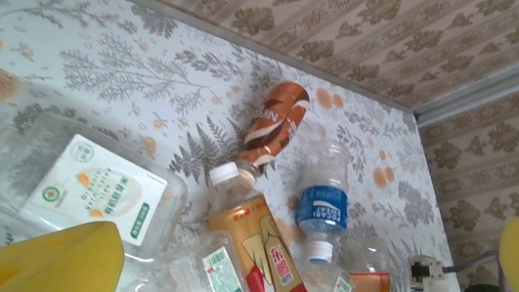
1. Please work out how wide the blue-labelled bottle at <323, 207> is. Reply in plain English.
It measures about 62 mm.
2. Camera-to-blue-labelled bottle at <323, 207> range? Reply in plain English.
The blue-labelled bottle at <323, 207> sits about 483 mm away.
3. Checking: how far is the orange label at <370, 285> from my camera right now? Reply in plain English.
Around 491 mm.
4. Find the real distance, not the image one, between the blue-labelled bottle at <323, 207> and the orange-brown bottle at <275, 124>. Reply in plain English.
Looks like 122 mm.
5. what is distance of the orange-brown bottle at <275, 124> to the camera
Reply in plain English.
Close to 476 mm.
